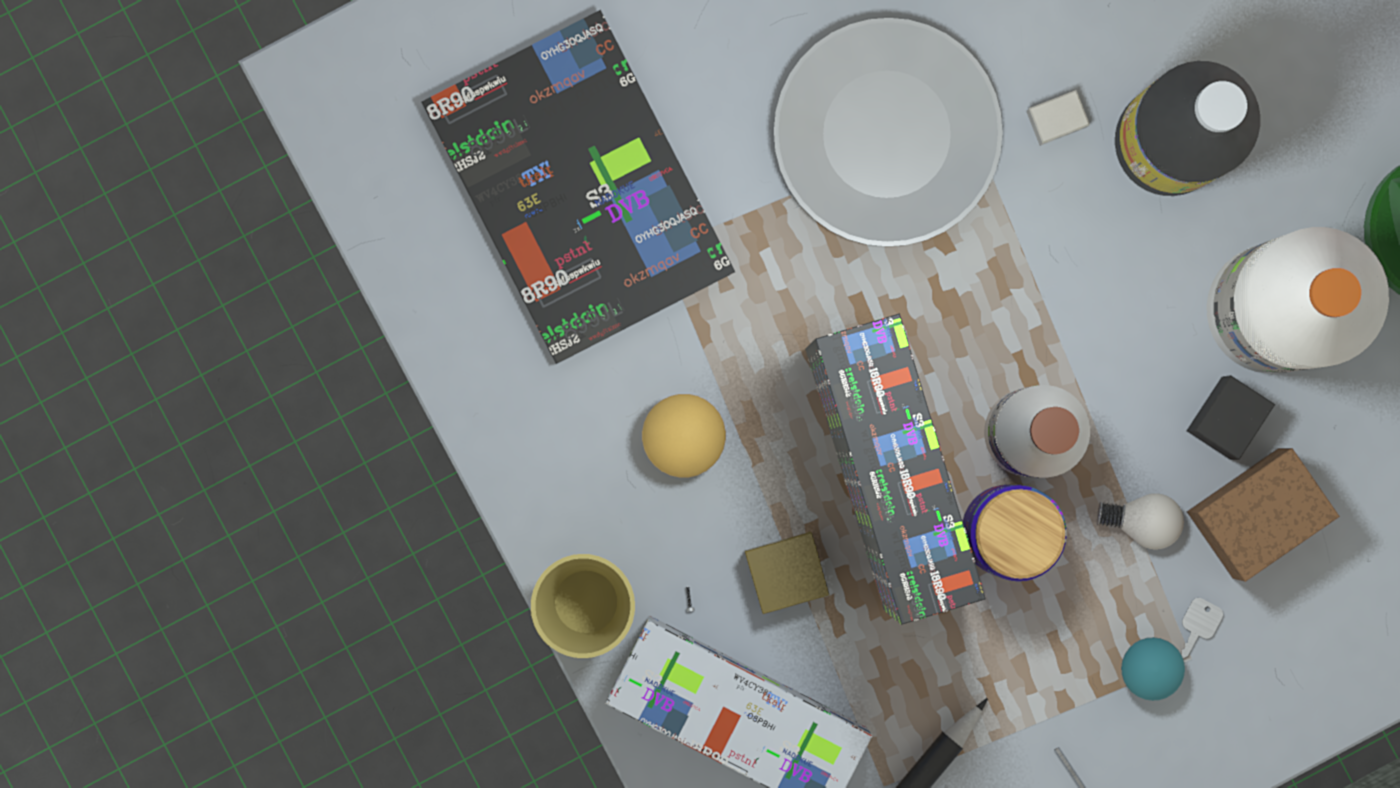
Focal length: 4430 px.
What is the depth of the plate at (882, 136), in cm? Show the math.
Actual size: about 15.3 cm
Edge pixels: (808, 212), (968, 51)
Size in the image = sqrt((968 - 808)^2 + (212 - 51)^2) = 227 px
Depth = focal length * actual size / size in the image = 4430 * 15.3 / 227 = 298.6 cm
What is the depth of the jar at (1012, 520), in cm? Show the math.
Actual size: about 6.4 cm
Edge pixels: (1002, 485), (1031, 579)
Size in the image = sqrt((1031 - 1002)^2 + (579 - 485)^2) = 98 px
Depth = focal length * actual size / size in the image = 4430 * 6.4 / 98 = 289.3 cm
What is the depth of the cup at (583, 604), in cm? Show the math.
Actual size: about 7.0 cm
Edge pixels: (583, 554), (583, 657)
Size in the image = 657 - 554 = 103 px
Depth = focal length * actual size / size in the image = 4430 * 7.0 / 103 = 301.1 cm
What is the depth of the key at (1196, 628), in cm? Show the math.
Actual size: about 4.0 cm
Edge pixels: (1183, 656), (1209, 603)
Size in the image = sqrt((1209 - 1183)^2 + (656 - 603)^2) = 59 px
Depth = focal length * actual size / size in the image = 4430 * 4.0 / 59 = 300.3 cm
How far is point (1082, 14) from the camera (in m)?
3.017
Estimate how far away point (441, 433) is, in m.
3.013
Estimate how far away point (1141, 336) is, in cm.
301.4
